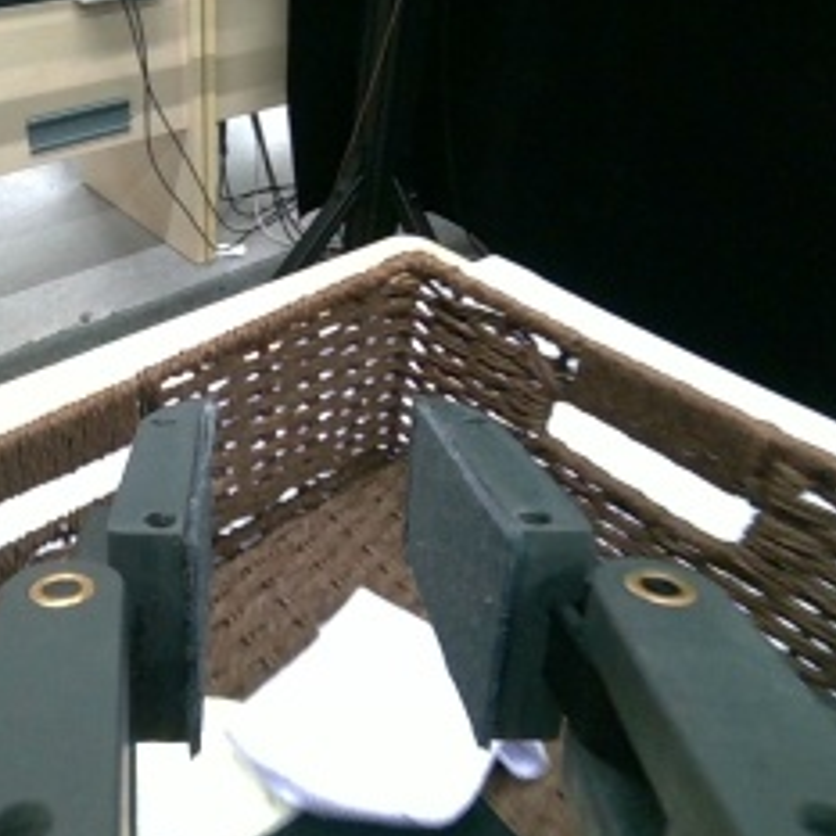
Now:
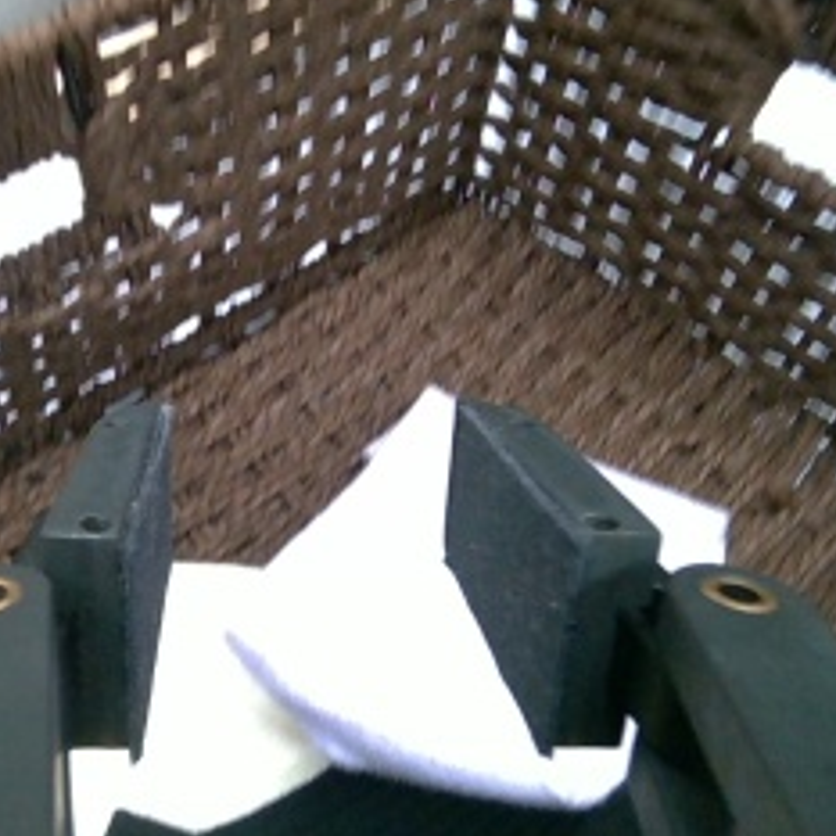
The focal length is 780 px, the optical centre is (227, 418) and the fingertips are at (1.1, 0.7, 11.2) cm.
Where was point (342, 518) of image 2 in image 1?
[306, 665]
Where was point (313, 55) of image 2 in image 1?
[285, 381]
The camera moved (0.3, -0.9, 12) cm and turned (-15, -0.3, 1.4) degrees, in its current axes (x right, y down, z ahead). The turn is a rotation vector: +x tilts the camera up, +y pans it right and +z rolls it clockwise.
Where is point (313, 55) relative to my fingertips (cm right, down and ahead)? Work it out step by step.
Match in image 1: (285, 381)
Lens distortion: small
With the camera's turn undone = (285, 381) rotated by (15, 0.3, -1.4) degrees = (289, 167)
Parallax in y = 167 - 55 = 112 px
Pixels from centre = 167 - 418 = -251 px
Depth = (focal length × move down - pixels from centre × move ahead) / parallax = (780 × (-0.9) - (-251) × 12) / 112 = (-702 - (-3012)) / 112 = 2310 / 112 = 20.6 cm
Right of the camera = (x - centre x) × depth / focal length = (313 - 227) × 20.6 / 780 = 2.3 cm
Down from the camera = (y - centre y) × depth / focal length = (55 - 418) × 20.6 / 780 = -9.6 cm
Offset = (right, down, depth) - fingertips = (2.3, -9.6, 20.6) - (1.1, 0.7, 11.2) = (1.2, -10.3, 9.4) cm
If I closed now, would that point be between the fingertips? no
